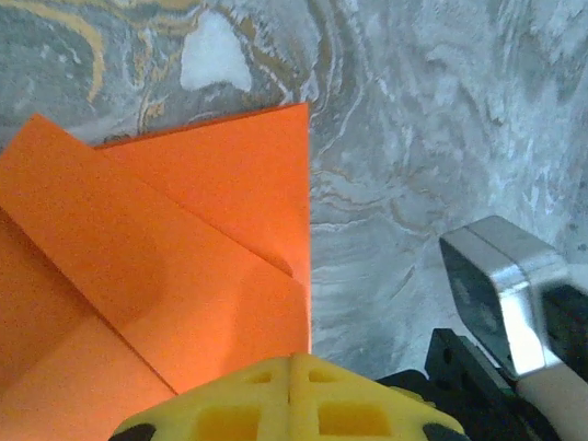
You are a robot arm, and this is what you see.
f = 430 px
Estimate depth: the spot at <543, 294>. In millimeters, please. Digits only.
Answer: 125
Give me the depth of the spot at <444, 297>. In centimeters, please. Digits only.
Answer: 26.2
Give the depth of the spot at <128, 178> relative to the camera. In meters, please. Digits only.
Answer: 0.086
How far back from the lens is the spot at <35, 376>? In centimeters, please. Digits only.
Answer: 8.4
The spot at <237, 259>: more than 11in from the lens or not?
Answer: No
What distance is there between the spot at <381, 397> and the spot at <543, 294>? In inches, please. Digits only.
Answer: 3.1
